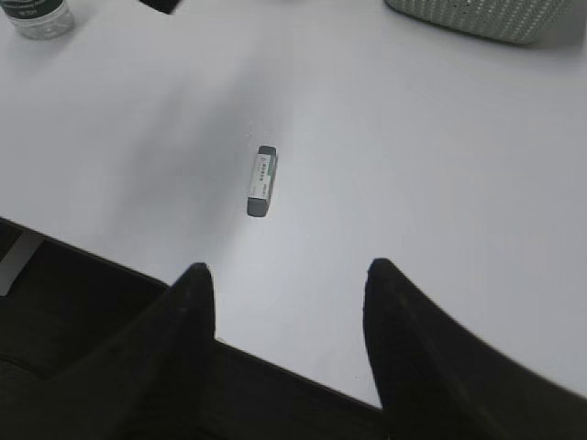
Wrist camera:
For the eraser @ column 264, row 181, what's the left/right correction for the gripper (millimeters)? I'd say 17 mm left.
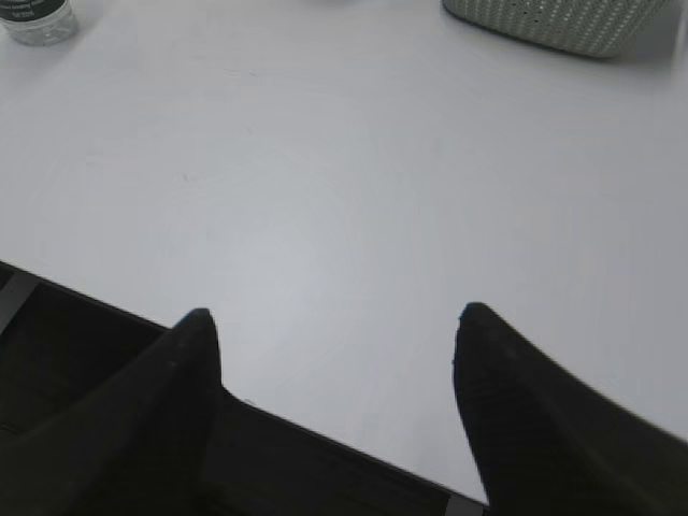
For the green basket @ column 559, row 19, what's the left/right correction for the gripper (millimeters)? I'd say 178 mm right.
